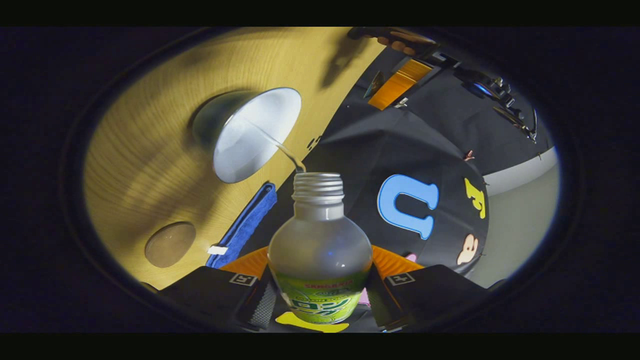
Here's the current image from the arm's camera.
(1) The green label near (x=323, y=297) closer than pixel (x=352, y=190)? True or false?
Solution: true
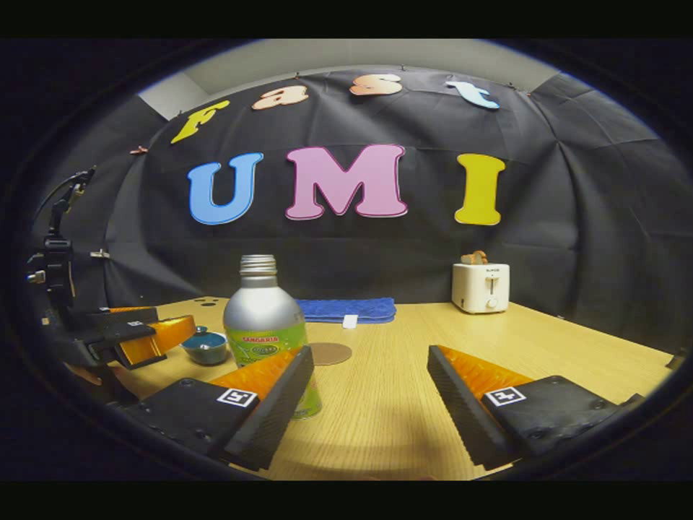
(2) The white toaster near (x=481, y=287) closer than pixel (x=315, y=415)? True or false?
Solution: false
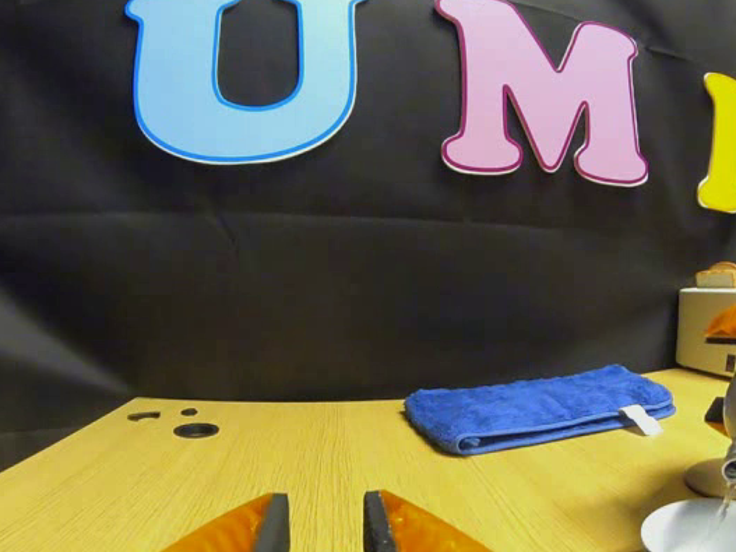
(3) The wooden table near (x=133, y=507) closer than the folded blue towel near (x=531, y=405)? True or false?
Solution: true
